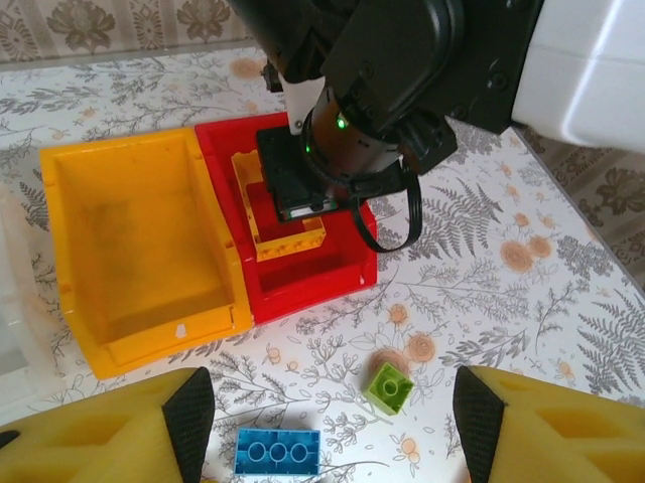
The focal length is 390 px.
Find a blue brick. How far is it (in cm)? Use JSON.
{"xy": [265, 452], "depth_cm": 29.3}
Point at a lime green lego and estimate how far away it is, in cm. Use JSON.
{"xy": [388, 391], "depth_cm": 34.1}
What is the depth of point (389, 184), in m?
0.285
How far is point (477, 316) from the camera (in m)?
0.411
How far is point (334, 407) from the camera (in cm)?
33.8
